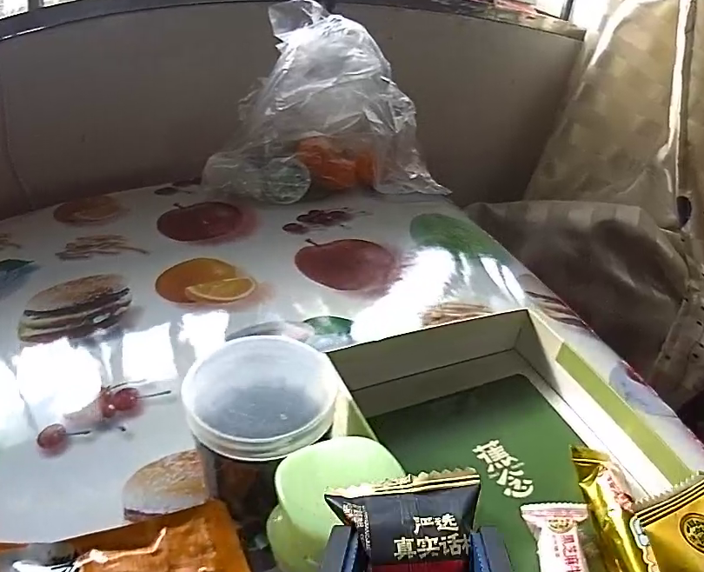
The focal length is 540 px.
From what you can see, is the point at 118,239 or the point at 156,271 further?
the point at 118,239

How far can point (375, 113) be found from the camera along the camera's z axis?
48.4 centimetres

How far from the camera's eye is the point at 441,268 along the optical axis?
1.450ft

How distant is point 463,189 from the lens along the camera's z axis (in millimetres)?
766

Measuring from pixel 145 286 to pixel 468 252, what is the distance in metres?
0.273

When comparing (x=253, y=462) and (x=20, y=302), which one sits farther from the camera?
(x=20, y=302)

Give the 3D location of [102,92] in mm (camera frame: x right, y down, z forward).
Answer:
(-276, -228, 527)

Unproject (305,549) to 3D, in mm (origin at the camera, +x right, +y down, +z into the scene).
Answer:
(-18, 92, 173)

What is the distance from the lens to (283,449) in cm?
20.8

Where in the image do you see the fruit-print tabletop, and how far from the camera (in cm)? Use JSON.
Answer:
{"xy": [6, 381], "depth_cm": 30.1}

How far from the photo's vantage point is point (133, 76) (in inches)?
21.01

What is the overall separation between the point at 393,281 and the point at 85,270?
0.257 metres

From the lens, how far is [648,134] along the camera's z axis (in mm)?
672

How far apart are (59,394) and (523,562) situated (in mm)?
285

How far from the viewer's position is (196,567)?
0.679ft

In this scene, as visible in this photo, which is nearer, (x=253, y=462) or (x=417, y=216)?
(x=253, y=462)

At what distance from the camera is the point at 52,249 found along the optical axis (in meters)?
0.445

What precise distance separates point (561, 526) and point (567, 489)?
44mm
